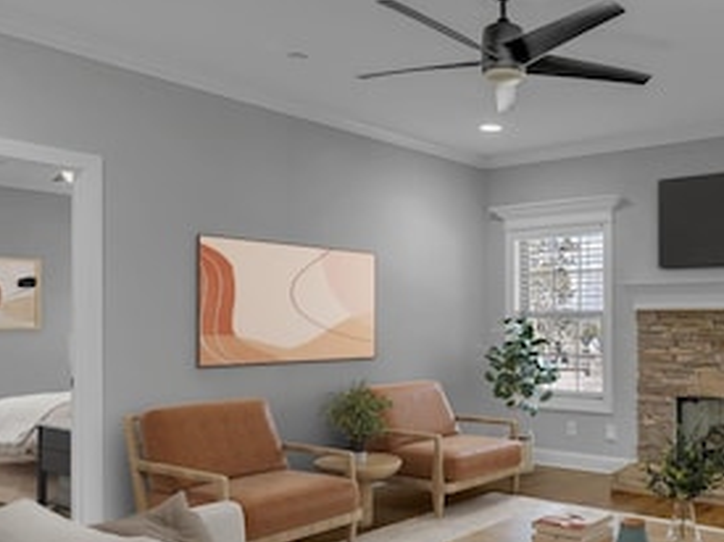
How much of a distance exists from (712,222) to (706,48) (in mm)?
1774

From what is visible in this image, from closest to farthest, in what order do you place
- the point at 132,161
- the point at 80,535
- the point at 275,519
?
the point at 80,535, the point at 275,519, the point at 132,161

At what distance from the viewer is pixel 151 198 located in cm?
491

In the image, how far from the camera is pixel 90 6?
420 centimetres

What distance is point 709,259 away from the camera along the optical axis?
5.40m

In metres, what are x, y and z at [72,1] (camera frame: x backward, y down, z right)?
(-4.15, -1.25, -1.29)

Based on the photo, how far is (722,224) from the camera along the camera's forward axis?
5.35 m

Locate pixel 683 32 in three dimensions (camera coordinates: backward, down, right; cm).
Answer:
(-385, -124, 166)

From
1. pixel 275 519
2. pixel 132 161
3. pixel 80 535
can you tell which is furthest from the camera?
pixel 132 161

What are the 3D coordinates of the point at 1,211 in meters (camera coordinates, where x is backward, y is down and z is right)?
(-8.86, -0.55, -3.44)

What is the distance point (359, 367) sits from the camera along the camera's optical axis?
5919mm

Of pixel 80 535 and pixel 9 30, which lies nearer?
pixel 80 535

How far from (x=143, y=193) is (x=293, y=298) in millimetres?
1175

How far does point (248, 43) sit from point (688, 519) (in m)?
3.34

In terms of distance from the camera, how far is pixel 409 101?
5394 mm

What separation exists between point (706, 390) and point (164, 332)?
3.74m

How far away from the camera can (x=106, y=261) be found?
4.67m

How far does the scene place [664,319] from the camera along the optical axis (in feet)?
18.8

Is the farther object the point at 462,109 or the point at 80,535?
the point at 462,109

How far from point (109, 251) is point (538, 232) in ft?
11.5

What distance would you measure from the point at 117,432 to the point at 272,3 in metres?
2.46

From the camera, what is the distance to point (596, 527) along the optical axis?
9.62 feet

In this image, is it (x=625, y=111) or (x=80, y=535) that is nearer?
(x=80, y=535)
